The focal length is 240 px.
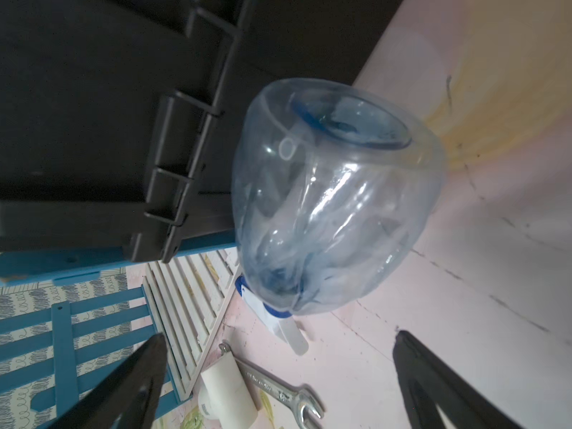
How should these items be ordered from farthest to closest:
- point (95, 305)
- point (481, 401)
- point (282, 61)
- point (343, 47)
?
point (95, 305), point (343, 47), point (282, 61), point (481, 401)

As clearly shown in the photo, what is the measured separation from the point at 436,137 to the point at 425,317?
3.58 inches

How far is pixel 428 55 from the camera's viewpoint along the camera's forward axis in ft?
0.42

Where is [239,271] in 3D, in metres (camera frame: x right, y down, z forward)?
(-0.047, 0.052, 0.239)

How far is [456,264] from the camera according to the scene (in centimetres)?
12.6

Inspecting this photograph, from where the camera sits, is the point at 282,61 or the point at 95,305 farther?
the point at 95,305

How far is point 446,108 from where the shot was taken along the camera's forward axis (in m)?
0.12

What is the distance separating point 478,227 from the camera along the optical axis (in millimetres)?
119

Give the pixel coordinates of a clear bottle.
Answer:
[331,207]

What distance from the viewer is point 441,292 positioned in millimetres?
131

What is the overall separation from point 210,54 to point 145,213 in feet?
0.24

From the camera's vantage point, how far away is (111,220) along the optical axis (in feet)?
0.36

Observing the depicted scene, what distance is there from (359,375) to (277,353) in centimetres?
8.3

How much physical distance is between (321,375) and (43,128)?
21.2 centimetres

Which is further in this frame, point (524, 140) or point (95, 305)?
point (95, 305)

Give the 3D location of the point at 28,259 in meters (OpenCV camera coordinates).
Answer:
(-0.139, 0.023, 0.125)

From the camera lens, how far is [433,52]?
127mm

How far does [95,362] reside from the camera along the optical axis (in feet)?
1.11
